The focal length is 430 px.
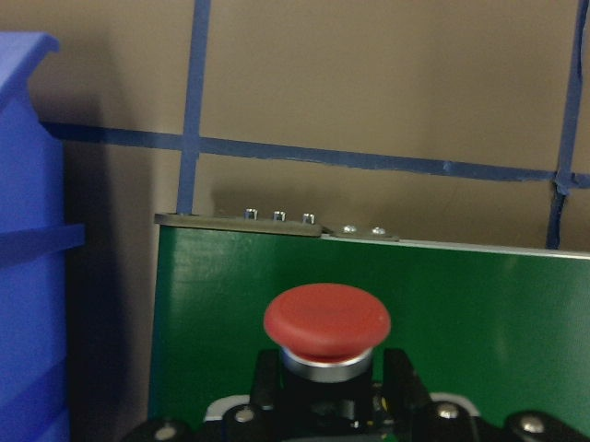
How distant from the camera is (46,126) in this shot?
25.9 centimetres

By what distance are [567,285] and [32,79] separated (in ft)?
1.044

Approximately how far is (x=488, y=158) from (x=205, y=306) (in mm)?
199

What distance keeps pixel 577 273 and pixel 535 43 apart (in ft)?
0.503

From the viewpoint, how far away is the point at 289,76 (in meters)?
0.263

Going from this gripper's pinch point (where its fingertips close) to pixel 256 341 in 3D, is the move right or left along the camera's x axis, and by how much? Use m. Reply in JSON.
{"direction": "left", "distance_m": 0.032}

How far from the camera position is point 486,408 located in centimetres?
21.0

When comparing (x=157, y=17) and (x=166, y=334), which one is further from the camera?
(x=157, y=17)

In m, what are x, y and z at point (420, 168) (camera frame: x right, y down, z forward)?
(0.078, -0.033, 0.273)

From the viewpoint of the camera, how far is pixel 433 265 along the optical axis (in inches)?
8.00

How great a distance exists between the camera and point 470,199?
27.6 cm

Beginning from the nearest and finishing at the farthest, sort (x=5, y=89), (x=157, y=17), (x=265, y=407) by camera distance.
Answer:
(x=265, y=407)
(x=5, y=89)
(x=157, y=17)

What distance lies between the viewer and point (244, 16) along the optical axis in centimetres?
25.9

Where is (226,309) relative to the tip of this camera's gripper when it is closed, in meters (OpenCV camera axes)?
(-0.046, -0.016, 0.040)

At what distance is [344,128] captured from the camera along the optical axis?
0.268 m

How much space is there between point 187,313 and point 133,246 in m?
0.088

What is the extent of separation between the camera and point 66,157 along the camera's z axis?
0.260 m

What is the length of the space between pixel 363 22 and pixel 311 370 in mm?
216

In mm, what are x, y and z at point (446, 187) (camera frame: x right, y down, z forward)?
(95, -21, 275)

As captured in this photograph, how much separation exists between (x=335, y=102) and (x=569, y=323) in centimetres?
17.6

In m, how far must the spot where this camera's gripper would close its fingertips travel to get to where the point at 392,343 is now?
0.056

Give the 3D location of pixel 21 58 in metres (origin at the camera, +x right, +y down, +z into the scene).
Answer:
(-0.127, -0.074, 0.194)

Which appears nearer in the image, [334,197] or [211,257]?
[211,257]

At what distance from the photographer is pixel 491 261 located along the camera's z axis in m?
0.205

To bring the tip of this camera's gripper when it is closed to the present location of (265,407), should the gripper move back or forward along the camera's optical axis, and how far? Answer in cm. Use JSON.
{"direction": "back", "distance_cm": 4.3}

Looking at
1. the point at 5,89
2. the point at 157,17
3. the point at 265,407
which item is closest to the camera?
the point at 265,407

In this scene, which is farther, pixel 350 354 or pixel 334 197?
pixel 334 197
